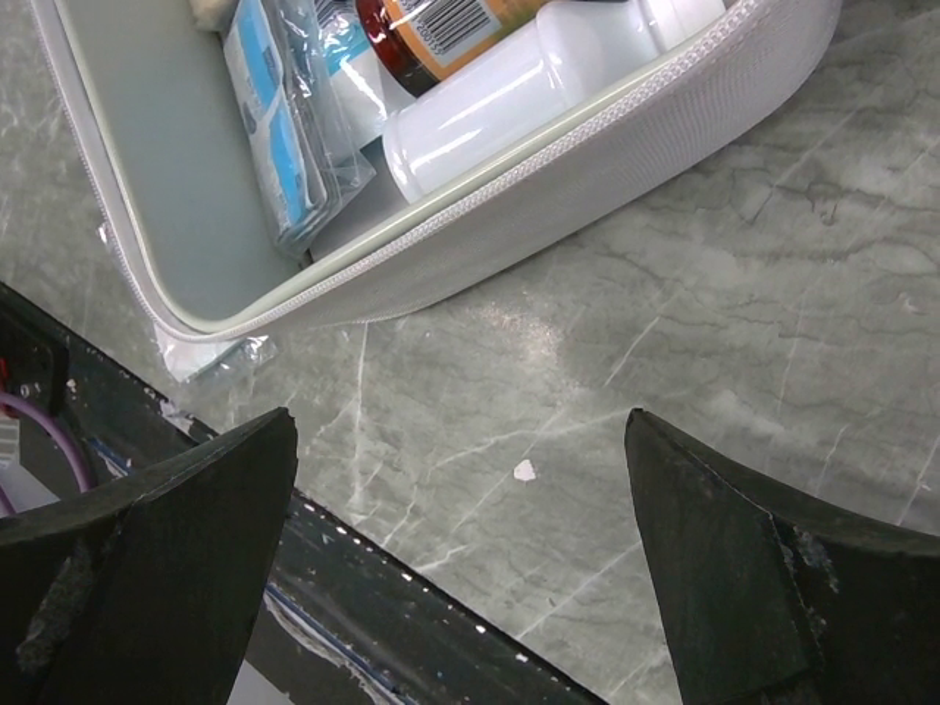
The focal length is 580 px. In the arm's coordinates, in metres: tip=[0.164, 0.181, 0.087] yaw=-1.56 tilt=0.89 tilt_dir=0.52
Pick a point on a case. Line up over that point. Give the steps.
Case: pixel (141, 80)
Where the gripper would land: (575, 375)
Offset right in the picture ≈ -0.149 m
Offset up in the picture ≈ 0.111 m
Picture right, in the arm's axes = (cos(yaw), sin(yaw)) = (cos(-1.56), sin(-1.56)) = (0.011, -1.000)
Picture up, in the arm's axes = (-sin(yaw), cos(yaw)) = (1.000, 0.011)
Move = offset right · picture right + offset up · picture up = -0.149 · (0.011, -1.000) + 0.111 · (1.000, 0.011) = (0.109, 0.150) m
Target = tip + move = (0.164, 0.181) + (0.109, 0.150) = (0.273, 0.331) m
Length of the move = √(0.109² + 0.150²) = 0.185 m
Lined up to begin with (within 0.02 m)? 0.185 ≥ 0.02, so no
